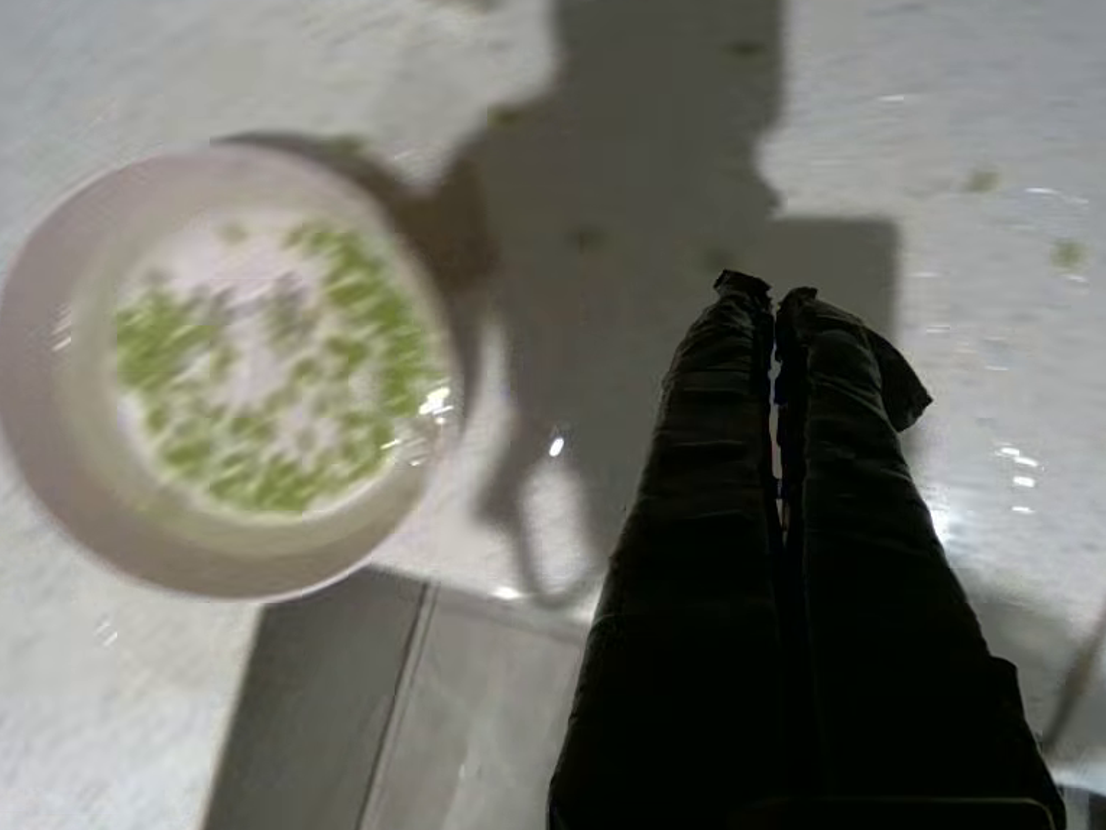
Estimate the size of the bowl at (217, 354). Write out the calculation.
Physical size ≈ 12.6 cm
Opposite edges: (161, 156), (286, 597)
Size in pixels = √((286 − 161)² + (597 − 156)²) = 458 px
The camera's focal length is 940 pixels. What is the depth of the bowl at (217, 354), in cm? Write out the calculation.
Depth = focal length × physical size ÷ size in pixels = 940 × 12.6 ÷ 458 = 25.9 cm
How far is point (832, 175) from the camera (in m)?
0.30
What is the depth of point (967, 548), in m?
0.32
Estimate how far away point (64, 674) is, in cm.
29.8
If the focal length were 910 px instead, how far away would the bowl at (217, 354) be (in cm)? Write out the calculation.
Depth = focal length × physical size ÷ size in pixels = 910 × 12.6 ÷ 458 = 25.0 cm
